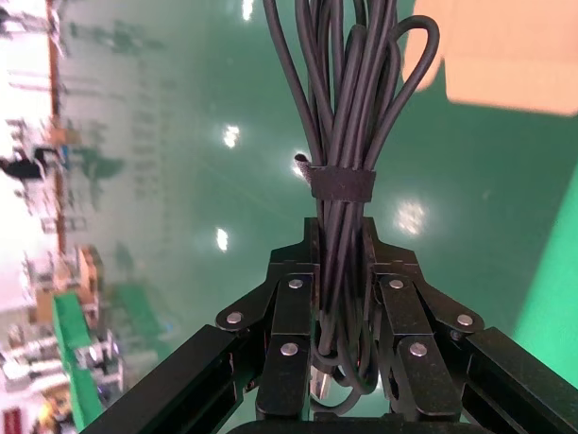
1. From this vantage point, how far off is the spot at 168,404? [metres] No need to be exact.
0.08
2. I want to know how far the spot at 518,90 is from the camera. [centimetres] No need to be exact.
40
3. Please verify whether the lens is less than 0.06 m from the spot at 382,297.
No
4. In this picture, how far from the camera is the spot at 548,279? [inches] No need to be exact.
16
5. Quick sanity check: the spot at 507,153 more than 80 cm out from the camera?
No
